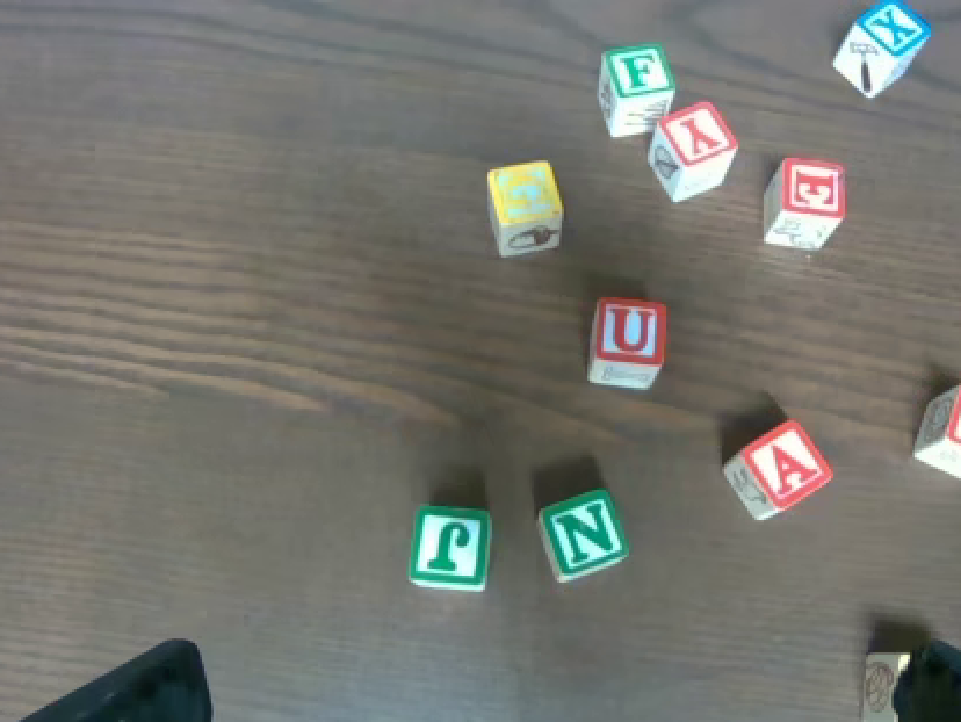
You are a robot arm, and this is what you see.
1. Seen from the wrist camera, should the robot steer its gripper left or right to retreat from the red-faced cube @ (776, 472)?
Left
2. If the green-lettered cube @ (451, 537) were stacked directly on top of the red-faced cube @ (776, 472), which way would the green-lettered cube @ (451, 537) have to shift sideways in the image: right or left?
Right
